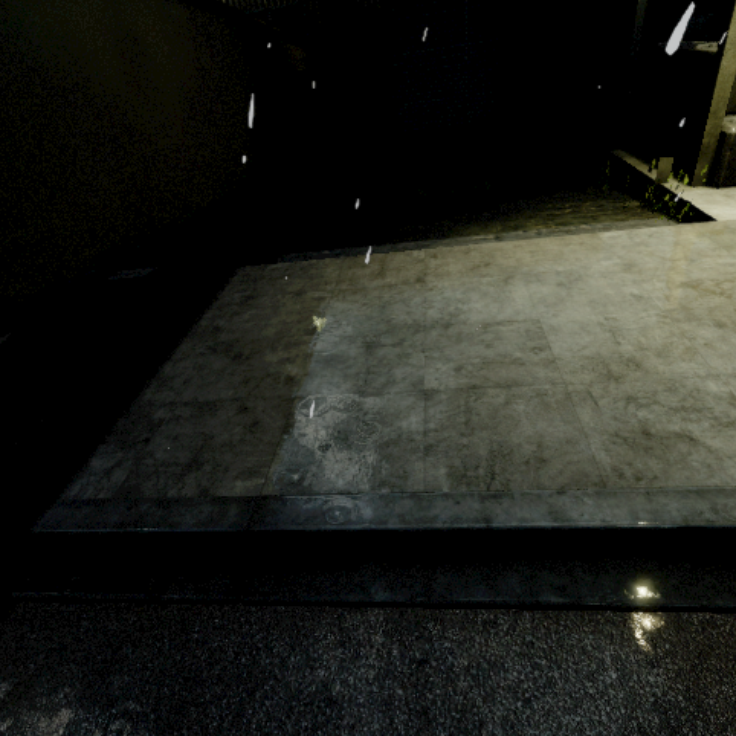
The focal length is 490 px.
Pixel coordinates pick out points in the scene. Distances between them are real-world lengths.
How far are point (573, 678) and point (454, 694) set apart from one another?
66 centimetres

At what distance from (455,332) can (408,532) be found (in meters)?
2.72

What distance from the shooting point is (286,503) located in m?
3.56

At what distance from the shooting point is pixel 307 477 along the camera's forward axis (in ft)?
12.4

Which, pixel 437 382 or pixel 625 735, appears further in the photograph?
pixel 437 382

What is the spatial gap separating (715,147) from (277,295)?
8.10m

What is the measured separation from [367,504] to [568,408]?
6.28ft

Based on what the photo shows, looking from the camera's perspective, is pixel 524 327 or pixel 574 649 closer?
pixel 574 649

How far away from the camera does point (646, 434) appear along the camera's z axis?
12.2 feet

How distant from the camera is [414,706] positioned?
256 centimetres

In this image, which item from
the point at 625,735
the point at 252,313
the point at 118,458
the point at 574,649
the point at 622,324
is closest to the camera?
the point at 625,735

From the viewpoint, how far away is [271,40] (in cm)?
1083

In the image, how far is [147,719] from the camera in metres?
2.67

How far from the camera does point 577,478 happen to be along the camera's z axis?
3.43m

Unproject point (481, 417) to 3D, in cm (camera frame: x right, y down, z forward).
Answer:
(96, 44, 413)

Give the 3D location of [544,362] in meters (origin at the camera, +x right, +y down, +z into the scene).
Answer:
(1.69, -0.03, 4.69)

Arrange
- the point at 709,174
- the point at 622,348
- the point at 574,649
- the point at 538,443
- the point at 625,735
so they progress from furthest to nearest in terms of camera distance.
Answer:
the point at 709,174 > the point at 622,348 > the point at 538,443 > the point at 574,649 > the point at 625,735

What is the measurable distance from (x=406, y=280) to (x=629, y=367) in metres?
3.19

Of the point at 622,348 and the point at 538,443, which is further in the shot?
the point at 622,348

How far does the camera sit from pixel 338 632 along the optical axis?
296 cm

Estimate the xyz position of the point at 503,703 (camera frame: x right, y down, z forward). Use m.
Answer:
(0.73, 1.81, 2.52)

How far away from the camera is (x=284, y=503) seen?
3.56 meters

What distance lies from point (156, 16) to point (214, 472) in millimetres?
5790
